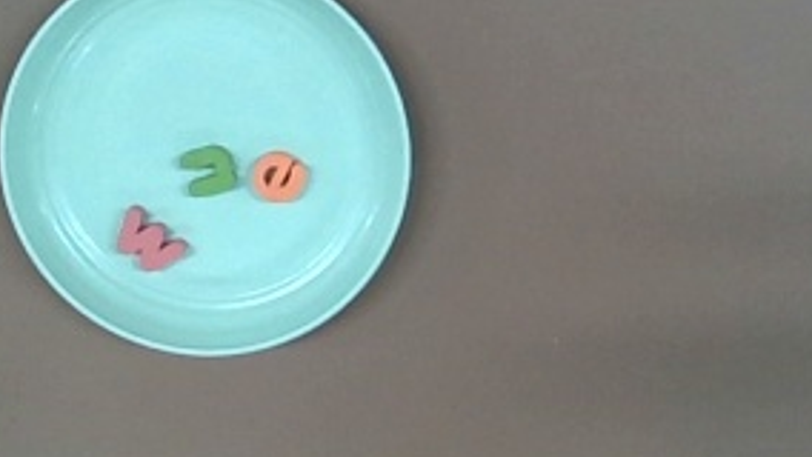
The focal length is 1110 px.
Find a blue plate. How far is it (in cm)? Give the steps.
Position in the image: (184, 49)
Edges: (24, 244), (385, 64)
Size in the image = sqrt((385 - 24)^2 + (244 - 64)^2) = 403 px
Actual size: about 19.9 cm
Depth = focal length * actual size / size in the image = 1110 * 19.9 / 403 = 54.8 cm
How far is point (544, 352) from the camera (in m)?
0.58
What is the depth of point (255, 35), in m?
0.54
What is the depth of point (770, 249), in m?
0.56
